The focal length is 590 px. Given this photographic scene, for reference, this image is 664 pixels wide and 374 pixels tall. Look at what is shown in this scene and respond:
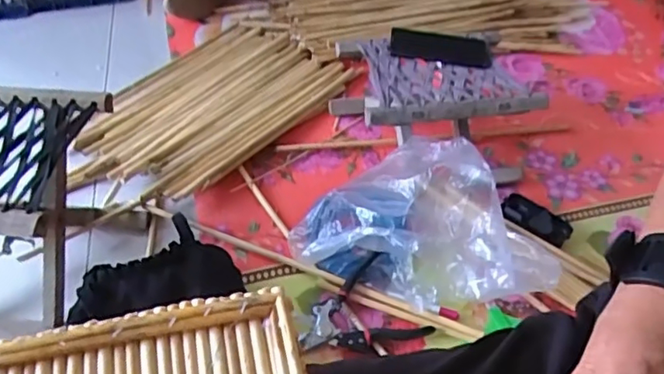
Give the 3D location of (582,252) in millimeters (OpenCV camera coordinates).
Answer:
(381, 100, 889)

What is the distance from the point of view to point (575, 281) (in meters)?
0.844

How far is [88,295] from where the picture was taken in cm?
66.5

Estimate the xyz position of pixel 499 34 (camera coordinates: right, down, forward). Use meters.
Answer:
(0.365, -0.333, 1.278)

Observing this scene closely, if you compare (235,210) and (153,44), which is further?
(153,44)

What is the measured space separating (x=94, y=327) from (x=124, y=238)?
649 mm

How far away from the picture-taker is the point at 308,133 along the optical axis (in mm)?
1035

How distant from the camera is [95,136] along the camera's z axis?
100.6 cm

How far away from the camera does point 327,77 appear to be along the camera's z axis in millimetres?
1173

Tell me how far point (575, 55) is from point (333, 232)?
82.4cm

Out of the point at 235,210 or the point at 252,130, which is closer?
the point at 235,210

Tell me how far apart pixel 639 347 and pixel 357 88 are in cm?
90.6

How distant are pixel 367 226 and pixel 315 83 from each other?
0.511 meters

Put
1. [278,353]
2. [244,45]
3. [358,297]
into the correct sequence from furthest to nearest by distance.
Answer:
[244,45]
[358,297]
[278,353]

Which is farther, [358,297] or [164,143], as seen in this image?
[164,143]

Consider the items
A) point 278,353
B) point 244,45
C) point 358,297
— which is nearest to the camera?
point 278,353

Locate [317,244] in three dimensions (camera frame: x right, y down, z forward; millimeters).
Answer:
(-19, 76, 781)

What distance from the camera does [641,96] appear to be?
1.188 metres

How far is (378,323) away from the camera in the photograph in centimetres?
80.8

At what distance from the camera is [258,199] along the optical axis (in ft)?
3.009

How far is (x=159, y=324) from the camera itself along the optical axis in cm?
26.2

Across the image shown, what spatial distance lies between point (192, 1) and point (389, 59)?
53.3 centimetres

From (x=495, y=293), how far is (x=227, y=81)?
0.693 metres
